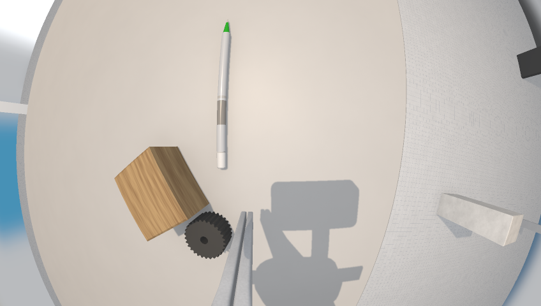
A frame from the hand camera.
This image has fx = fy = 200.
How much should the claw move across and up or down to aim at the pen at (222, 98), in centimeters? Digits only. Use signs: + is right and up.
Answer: (-2.3, 7.1)
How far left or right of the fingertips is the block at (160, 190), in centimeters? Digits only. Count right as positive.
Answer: -6.1
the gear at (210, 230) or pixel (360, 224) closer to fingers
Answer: gear at (210, 230)
